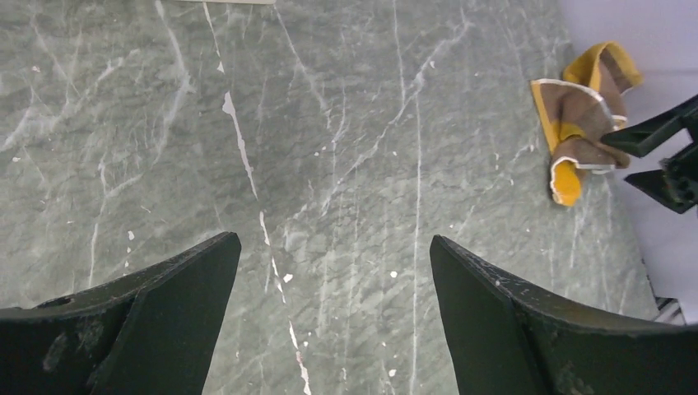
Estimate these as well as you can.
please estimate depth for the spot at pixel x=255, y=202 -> Roughly 316mm from the viewpoint.
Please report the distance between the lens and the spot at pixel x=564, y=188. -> It's about 499mm away.
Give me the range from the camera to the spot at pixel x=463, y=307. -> Roughly 108mm from the viewpoint.
